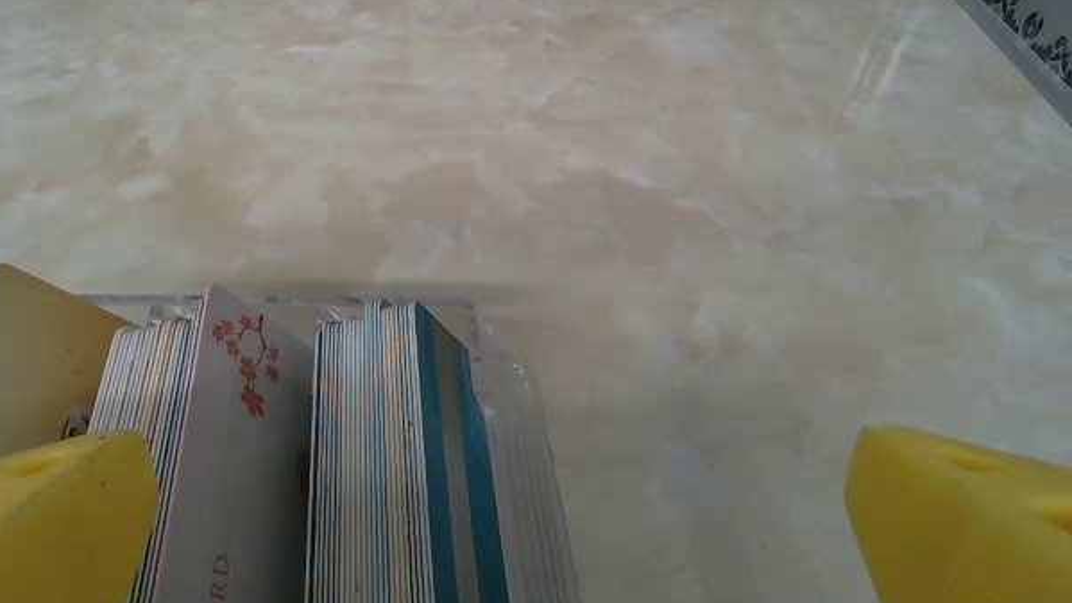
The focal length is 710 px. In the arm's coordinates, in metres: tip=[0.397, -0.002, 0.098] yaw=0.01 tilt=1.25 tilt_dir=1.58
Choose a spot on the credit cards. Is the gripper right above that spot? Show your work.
Credit cards: at (373, 460)
Spot straight below the gripper: (503, 572)
Error right in the image ≈ -0.023 m
Error up in the image ≈ 0.015 m
Image right, in the arm's axes = (cos(yaw), sin(yaw)) = (cos(0.01), sin(0.01)) = (1.000, 0.010)
Image up, in the arm's axes = (-sin(yaw), cos(yaw)) = (-0.010, 1.000)
Move = error right × image right + error up × image up = -0.023 × (1.000, 0.010) + 0.015 × (-0.010, 1.000) = (-0.023, 0.015) m
New position = tip + move = (0.397, -0.002) + (-0.023, 0.015) = (0.374, 0.013) m
Length of the move = √((-0.023)² + 0.015²) = 0.027 m
Lined up (within 0.02 m)? 0.027 ≥ 0.02, so no
